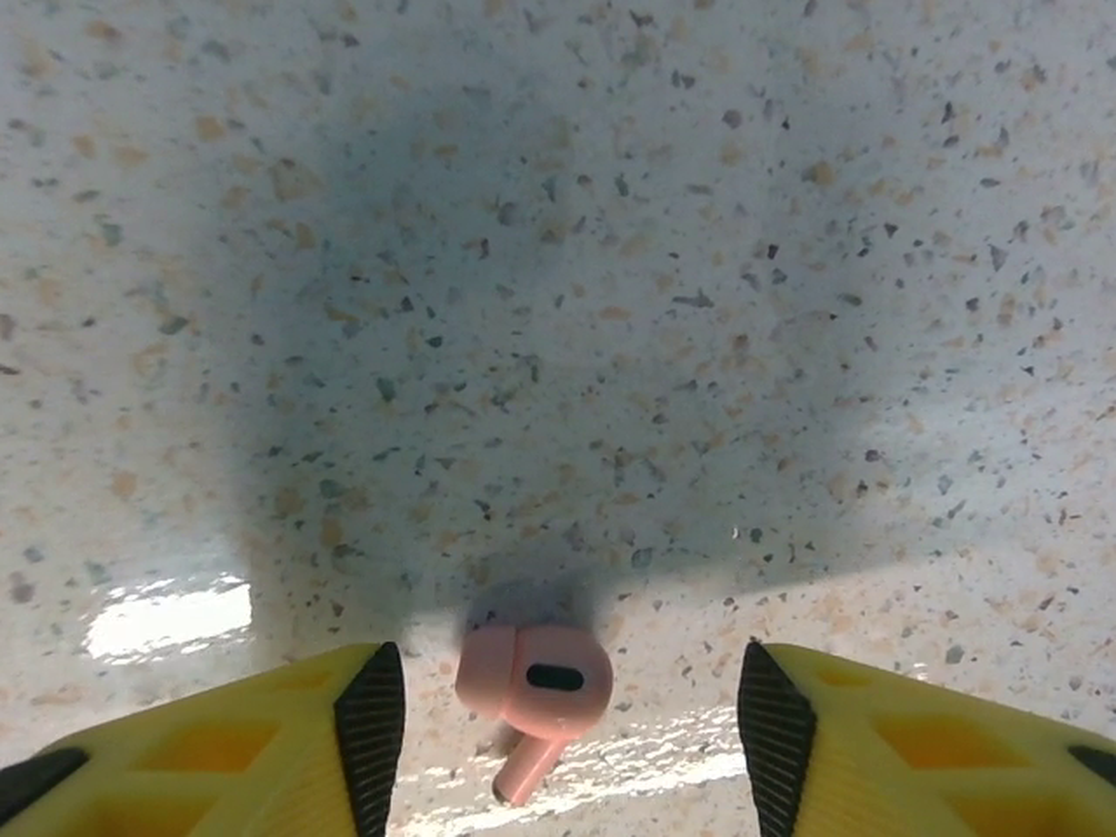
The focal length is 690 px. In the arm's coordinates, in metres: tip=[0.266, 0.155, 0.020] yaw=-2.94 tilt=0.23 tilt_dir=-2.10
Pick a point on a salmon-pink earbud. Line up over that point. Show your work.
Salmon-pink earbud: pixel (541, 679)
Spot straight below the gripper: (570, 679)
Offset right in the image: about -0.004 m
Offset up in the image: about 0.001 m
Image right, in the arm's axes = (cos(yaw), sin(yaw)) = (cos(-2.94), sin(-2.94)) = (-0.980, -0.200)
Image up, in the arm's axes = (-sin(yaw), cos(yaw)) = (0.200, -0.980)
Move = offset right * image right + offset up * image up = -0.004 * (-0.980, -0.200) + 0.001 * (0.200, -0.980) = (0.004, 0.000) m
New position = tip + move = (0.266, 0.155) + (0.004, 0.000) = (0.270, 0.155) m
Length of the move = sqrt(0.004^2 + 0.000^2) = 0.004 m
Lined up already (within 0.02 m)? 0.004 < 0.02, so yes
